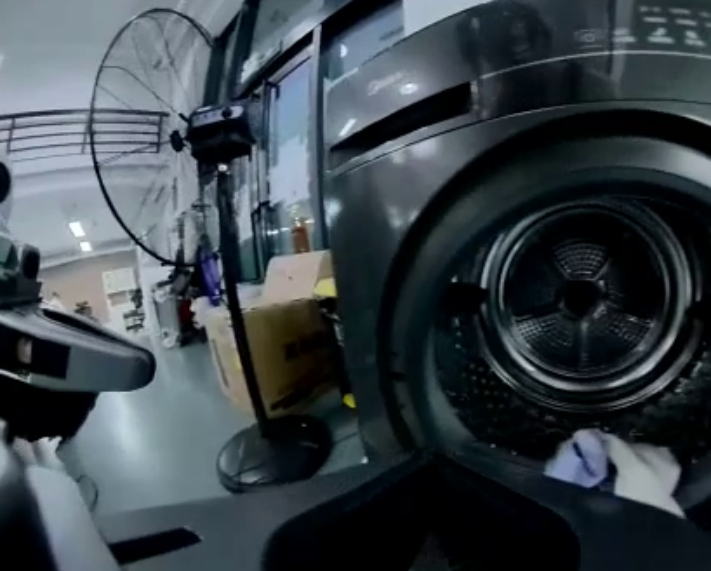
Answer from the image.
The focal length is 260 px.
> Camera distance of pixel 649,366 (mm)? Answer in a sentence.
It's about 331mm away.
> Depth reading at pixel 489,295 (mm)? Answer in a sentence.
I'd say 606mm.
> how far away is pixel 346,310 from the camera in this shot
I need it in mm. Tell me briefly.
Roughly 328mm.
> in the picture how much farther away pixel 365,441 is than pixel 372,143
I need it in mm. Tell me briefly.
Around 83mm deeper.
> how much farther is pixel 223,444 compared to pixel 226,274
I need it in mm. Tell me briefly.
146mm behind.
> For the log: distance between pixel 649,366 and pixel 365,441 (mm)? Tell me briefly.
Roughly 643mm.
